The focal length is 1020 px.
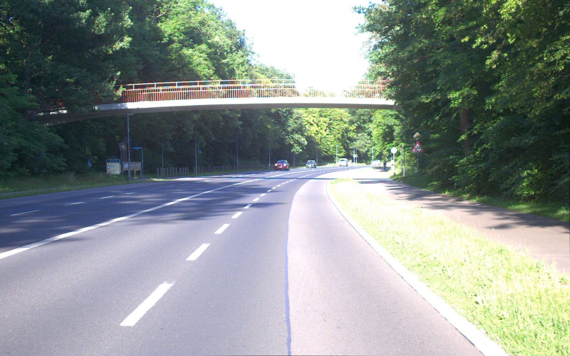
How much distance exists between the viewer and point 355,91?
71.8 m

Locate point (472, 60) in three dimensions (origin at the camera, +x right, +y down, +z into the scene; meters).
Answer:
(6.32, -3.79, 33.86)

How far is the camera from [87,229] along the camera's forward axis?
69.0ft

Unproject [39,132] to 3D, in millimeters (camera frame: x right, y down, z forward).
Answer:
(-14919, -2536, 62405)

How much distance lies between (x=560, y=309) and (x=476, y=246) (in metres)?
6.42

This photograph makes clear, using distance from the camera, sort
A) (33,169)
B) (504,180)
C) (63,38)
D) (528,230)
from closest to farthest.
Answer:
(528,230) → (504,180) → (33,169) → (63,38)

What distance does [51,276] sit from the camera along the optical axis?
502 inches

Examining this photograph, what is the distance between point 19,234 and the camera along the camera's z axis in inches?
761

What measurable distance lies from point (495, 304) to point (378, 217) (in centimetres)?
1521

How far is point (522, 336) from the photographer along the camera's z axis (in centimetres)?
860

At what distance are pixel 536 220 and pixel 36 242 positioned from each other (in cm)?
1246

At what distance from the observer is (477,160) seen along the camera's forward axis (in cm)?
4015

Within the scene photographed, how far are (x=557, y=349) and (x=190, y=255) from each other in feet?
27.4

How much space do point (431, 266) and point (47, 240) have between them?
23.6ft

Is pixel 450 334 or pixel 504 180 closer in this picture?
pixel 450 334

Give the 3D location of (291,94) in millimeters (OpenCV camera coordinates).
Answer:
(606, -5610, 71607)

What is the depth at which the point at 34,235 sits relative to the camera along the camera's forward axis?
62.6 ft

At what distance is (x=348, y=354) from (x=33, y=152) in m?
56.4

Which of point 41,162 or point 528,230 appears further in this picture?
point 41,162

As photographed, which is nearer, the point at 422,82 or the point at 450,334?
the point at 450,334

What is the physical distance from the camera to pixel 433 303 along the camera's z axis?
35.8 feet

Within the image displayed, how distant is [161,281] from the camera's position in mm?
12281

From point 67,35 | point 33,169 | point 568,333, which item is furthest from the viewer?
point 67,35
